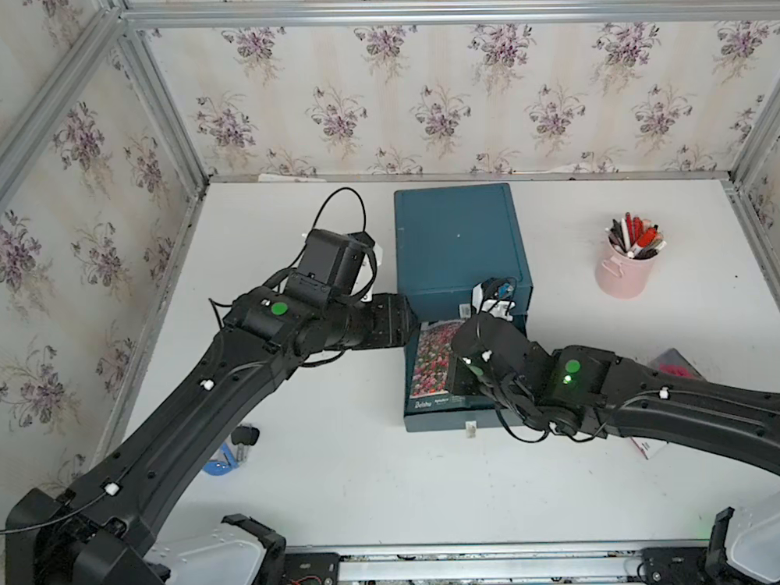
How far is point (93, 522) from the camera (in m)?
0.393
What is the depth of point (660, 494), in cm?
82.1
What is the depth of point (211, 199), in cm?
119.2
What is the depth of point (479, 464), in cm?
86.1
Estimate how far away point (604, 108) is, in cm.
115.7
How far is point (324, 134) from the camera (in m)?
1.181
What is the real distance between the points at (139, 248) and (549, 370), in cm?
82.3
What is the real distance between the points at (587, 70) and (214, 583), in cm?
97.2
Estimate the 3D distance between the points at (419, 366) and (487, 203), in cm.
26.6
